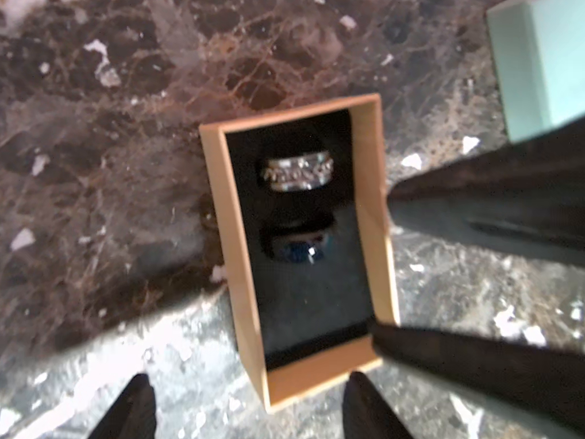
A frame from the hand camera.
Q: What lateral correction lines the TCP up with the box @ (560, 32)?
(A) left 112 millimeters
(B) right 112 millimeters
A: B
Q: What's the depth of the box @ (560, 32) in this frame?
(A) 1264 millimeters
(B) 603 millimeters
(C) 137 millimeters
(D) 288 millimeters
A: C
